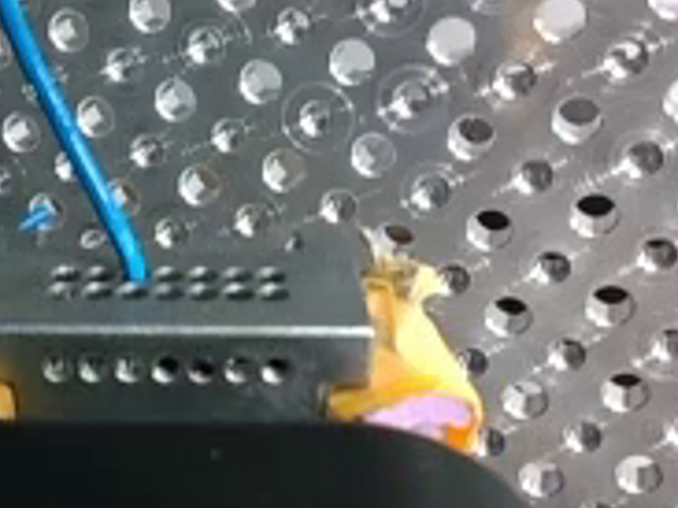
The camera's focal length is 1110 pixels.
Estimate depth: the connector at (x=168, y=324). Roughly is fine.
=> 12 cm
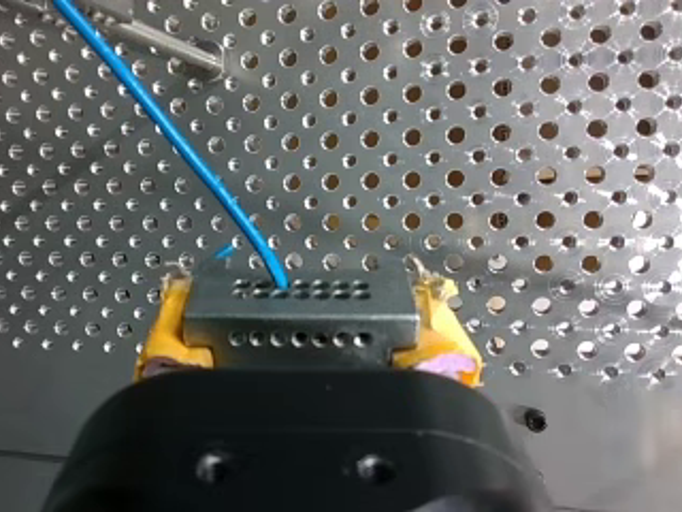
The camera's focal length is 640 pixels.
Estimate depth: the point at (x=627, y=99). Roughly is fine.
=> 29 cm
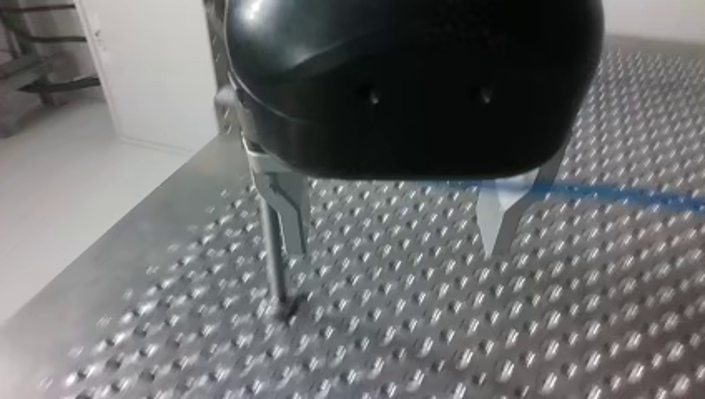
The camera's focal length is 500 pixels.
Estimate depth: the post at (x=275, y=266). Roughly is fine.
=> 26 cm
